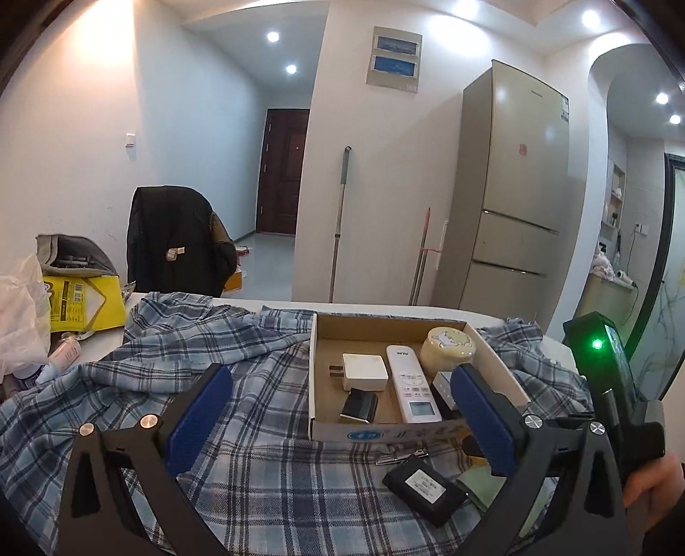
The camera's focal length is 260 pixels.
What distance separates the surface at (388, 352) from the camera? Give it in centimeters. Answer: 34 centimeters
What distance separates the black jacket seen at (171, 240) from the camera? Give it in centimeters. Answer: 114 centimeters
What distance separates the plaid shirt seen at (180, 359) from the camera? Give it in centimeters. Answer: 26 centimeters
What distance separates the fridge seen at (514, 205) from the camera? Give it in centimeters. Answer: 102 centimeters
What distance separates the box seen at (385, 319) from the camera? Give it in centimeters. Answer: 37 centimeters
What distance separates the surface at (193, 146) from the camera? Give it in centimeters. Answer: 200 centimeters
